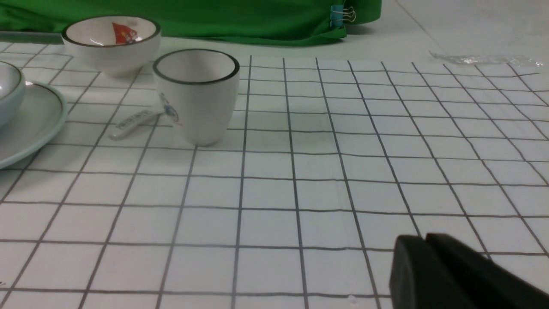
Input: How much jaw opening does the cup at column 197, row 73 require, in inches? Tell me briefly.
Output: About 2.7 inches, judging by the image.
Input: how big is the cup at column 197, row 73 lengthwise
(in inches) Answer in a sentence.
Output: I make the cup at column 197, row 73 about 3.8 inches.
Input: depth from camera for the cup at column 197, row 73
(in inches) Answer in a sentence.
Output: Its depth is about 15.6 inches.
